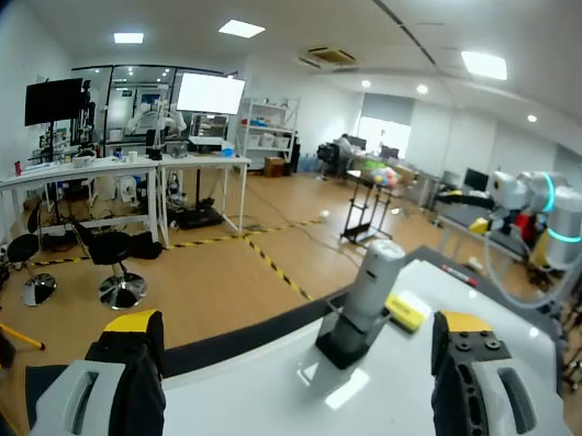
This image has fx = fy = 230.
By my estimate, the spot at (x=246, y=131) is 165.7 inches from the camera.
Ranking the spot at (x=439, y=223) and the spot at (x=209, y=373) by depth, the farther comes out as the spot at (x=439, y=223).
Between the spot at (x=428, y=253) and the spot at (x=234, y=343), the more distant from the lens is the spot at (x=428, y=253).
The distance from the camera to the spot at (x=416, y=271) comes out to 23.2 inches.
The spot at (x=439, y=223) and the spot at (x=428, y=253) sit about 146.0 inches from each other.
